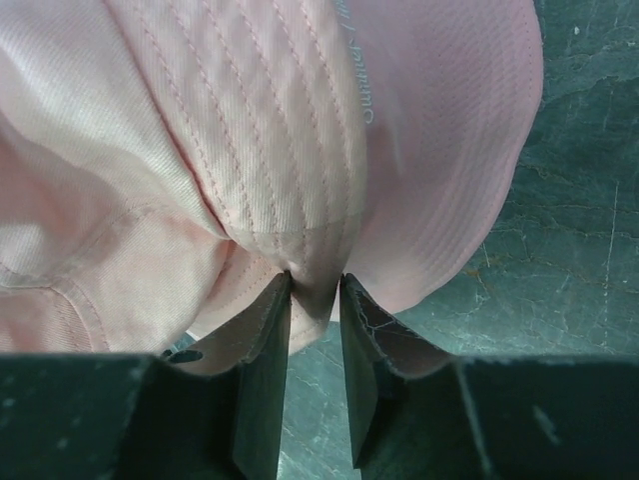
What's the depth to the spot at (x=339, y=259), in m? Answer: 0.140m.
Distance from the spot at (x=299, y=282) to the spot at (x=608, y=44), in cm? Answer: 26.4cm.
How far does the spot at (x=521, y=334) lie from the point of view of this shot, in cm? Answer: 26.4cm.
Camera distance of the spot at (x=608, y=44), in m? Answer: 0.250m.
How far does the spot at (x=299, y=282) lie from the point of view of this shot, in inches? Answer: 5.5in.
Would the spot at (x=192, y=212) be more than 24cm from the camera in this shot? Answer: No.
